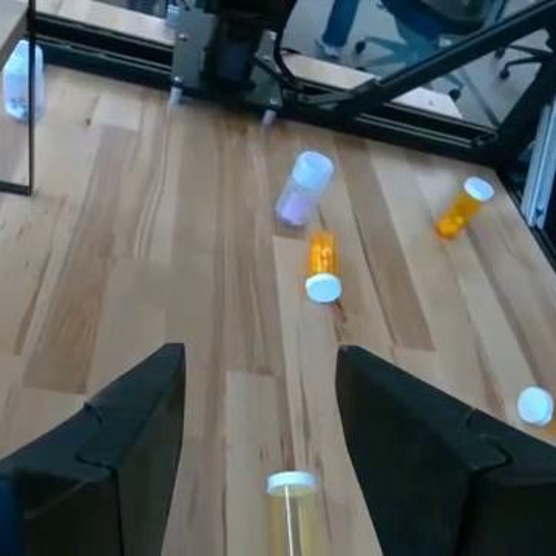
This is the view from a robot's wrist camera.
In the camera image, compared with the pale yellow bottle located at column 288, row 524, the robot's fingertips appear higher.
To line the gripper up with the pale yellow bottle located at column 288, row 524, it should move 2.6cm right and 17.0cm down.
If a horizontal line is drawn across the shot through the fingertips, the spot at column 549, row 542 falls below it.
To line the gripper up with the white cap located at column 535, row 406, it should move 21.9cm right and 15.6cm down.
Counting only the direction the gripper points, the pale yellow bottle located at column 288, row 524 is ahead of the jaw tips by 12.3cm.
